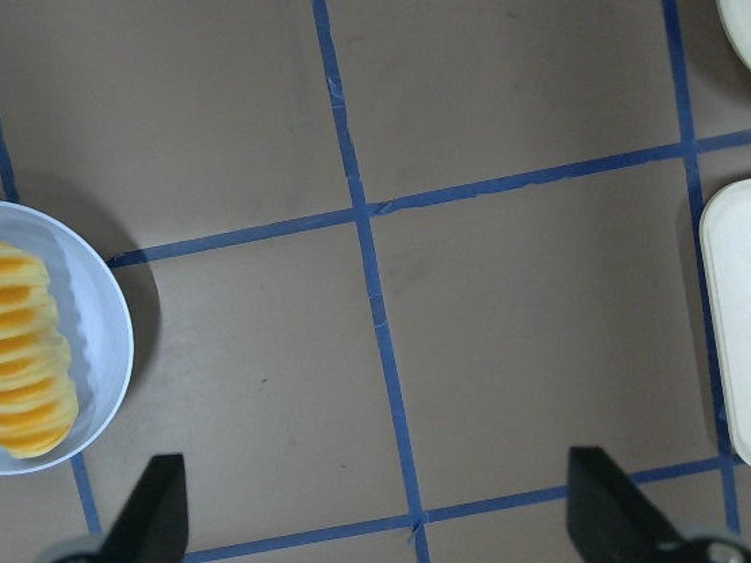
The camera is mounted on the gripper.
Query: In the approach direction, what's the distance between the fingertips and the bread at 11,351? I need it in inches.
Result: 10.3 in
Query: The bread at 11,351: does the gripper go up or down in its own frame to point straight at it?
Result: down
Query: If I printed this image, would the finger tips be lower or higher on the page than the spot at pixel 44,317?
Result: lower
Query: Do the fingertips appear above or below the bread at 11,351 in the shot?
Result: below
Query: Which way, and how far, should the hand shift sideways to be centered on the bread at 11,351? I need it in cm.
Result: left 22.6 cm
